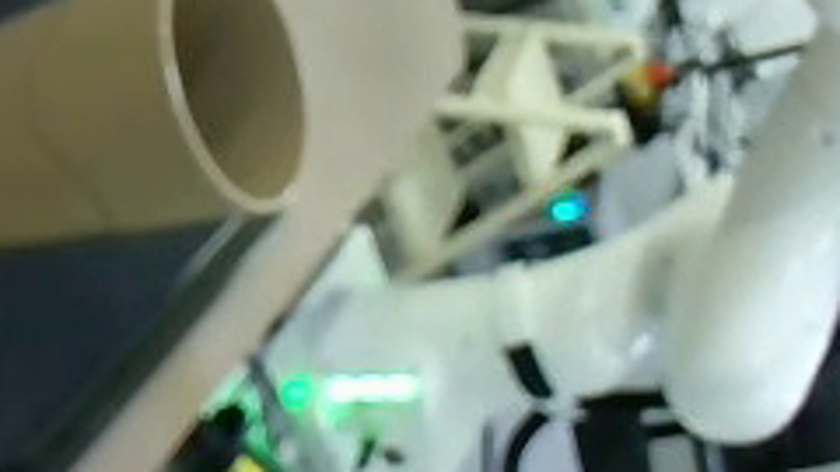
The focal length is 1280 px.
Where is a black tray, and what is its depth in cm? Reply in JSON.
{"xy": [15, 351], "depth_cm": 50.9}
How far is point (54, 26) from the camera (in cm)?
37.7
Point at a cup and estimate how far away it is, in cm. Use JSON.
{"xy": [131, 106], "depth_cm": 35.5}
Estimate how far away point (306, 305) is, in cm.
103.0
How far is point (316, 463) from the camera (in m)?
0.97
